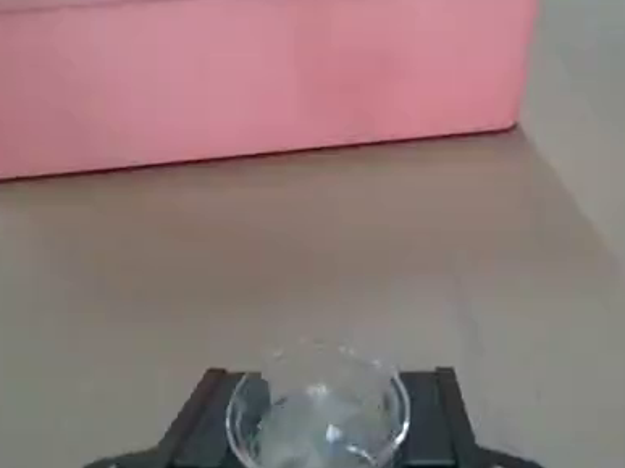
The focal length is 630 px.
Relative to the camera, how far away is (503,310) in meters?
0.219

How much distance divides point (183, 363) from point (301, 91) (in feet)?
0.486

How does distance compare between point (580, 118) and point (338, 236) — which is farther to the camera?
point (580, 118)

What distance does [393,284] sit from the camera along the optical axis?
237 millimetres

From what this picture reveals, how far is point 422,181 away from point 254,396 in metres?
0.179

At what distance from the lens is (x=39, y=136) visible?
0.319 m

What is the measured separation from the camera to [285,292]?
0.791 ft

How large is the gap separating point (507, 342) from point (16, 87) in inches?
9.76

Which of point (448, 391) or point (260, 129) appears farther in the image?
point (260, 129)

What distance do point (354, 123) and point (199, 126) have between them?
7.8 centimetres

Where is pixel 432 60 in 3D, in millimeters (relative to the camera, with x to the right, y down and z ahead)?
(58, -84, 295)

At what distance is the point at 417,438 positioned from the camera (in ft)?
0.386

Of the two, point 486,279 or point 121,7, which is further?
point 121,7

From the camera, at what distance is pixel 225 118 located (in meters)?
0.314

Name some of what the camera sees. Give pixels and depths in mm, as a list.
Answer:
- pink waste liquid container [218, 52]: 291 mm

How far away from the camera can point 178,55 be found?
0.957ft

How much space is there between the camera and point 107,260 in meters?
0.271

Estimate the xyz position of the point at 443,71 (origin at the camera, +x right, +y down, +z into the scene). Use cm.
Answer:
(6.4, -8.0, 30.0)
